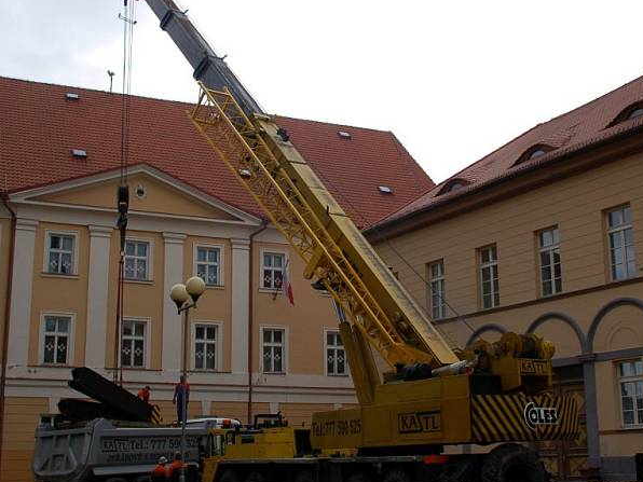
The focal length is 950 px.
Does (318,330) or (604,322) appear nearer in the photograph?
(604,322)

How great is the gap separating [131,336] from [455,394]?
62.3 ft

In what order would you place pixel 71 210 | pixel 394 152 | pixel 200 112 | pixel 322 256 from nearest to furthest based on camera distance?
pixel 322 256 < pixel 200 112 < pixel 71 210 < pixel 394 152

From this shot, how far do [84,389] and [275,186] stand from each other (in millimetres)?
5819

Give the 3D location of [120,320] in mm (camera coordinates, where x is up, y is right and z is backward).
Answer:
(-2102, -5299, -24896)

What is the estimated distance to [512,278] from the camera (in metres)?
24.3

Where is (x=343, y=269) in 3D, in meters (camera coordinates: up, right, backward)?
(-0.49, 0.38, -16.59)

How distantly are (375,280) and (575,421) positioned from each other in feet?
12.9

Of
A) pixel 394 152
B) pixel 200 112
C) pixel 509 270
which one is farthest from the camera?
pixel 394 152

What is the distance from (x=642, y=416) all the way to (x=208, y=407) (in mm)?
14943

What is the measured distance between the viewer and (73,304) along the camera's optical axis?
2969 cm

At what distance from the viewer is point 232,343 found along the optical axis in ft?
104

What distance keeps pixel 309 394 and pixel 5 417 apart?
1015cm

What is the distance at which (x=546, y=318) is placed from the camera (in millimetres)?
23012

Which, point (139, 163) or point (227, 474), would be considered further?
point (139, 163)

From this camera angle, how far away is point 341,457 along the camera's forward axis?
14.7 m

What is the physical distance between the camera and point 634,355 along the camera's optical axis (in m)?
20.4

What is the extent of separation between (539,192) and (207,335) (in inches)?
510

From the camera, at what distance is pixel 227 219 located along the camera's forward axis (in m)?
32.5

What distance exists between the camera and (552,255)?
2327cm

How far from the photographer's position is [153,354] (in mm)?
30490

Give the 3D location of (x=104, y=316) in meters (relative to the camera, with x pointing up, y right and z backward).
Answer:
(-2.40, -6.90, -29.99)

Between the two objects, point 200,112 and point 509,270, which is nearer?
point 200,112
